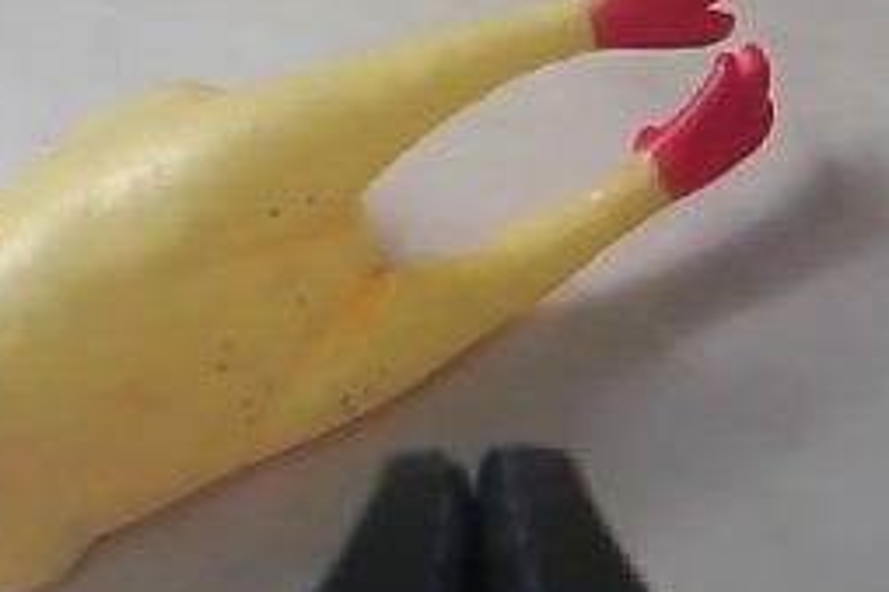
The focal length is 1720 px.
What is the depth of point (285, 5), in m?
0.462
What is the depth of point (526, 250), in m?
0.383
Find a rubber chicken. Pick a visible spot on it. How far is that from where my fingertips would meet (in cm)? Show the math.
Where the fingertips would meet: at (467, 581), depth ≈ 12.0 cm
Rubber chicken: at (173, 310), depth ≈ 35.5 cm
Ahead = object depth - fingertip depth = 35.5 - 12.0 = 23.5 cm
Right of the fingertips ≈ -6.2 cm
Down from the fingertips ≈ 0.7 cm
Total distance = √(ahead² + right² + down²) = √(23.5² + (-6.2)² + 0.7²) = 24.3 cm
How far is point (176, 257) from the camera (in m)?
0.349
